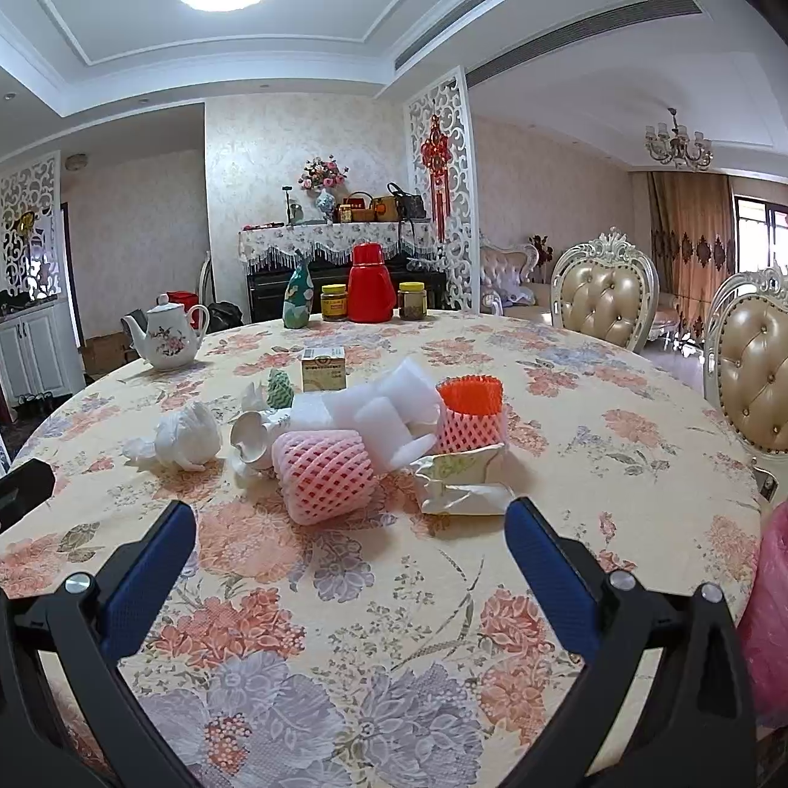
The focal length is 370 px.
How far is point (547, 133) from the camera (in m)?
3.113
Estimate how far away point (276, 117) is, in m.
2.478
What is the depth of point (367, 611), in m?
0.219
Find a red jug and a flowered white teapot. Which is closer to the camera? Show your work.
Red jug: at (370, 285), depth ≈ 107.0 cm
Flowered white teapot: at (168, 343), depth ≈ 74.0 cm
Comparison: 74.0 < 107.0
Closer: flowered white teapot
